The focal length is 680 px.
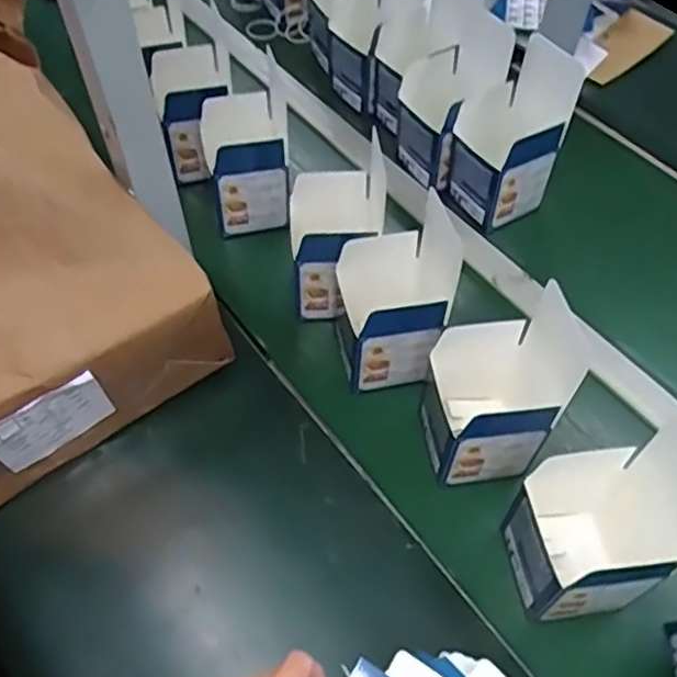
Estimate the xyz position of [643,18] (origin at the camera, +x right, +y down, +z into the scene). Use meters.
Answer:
(0.418, -0.439, 0.938)

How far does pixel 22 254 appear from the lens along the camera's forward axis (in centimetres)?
61.5

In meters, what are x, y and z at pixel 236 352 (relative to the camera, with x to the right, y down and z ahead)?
(-0.097, 0.014, 0.645)

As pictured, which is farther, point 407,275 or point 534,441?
point 407,275

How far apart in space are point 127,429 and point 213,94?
1.178 feet

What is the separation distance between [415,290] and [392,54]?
0.36 meters

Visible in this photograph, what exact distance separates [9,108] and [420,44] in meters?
0.46

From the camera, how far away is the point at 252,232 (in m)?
0.76

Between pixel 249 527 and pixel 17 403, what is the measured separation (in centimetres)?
21.3

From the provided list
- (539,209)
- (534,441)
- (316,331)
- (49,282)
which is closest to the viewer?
(534,441)

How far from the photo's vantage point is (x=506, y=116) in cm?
74.3

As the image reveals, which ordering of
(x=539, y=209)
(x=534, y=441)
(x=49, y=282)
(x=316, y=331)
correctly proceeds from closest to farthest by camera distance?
(x=534, y=441) < (x=49, y=282) < (x=316, y=331) < (x=539, y=209)

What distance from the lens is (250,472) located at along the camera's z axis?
60.7 centimetres

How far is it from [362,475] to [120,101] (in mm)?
371

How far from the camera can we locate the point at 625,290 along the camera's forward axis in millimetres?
723

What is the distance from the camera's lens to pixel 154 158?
604 millimetres

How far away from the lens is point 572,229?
76.6 cm

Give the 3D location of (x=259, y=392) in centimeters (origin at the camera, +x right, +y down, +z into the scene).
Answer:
(-7.5, 5.1, 64.0)

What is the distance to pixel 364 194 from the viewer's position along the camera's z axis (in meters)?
0.67

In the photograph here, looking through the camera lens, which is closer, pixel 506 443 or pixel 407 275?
pixel 506 443

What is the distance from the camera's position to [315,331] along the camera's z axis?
2.303 feet

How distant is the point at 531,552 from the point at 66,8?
521mm

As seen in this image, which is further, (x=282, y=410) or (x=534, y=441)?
(x=282, y=410)
